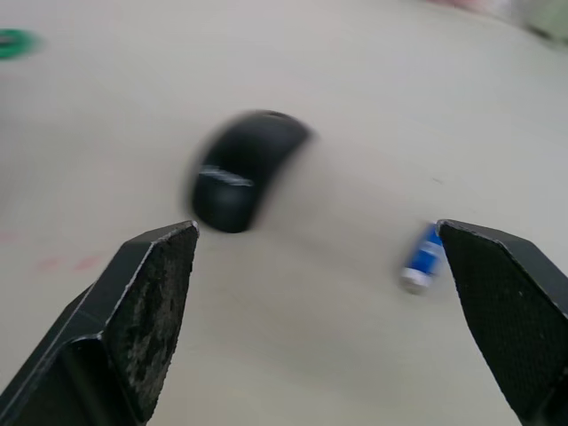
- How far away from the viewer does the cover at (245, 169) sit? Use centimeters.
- 22 centimeters
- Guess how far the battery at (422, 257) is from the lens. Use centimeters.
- 20 centimeters
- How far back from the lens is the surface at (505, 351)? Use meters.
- 0.07 meters
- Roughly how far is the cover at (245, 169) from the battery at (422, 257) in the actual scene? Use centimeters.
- 12 centimeters
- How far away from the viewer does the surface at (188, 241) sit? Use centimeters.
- 9 centimeters
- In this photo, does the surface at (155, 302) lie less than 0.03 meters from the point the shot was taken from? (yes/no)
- No
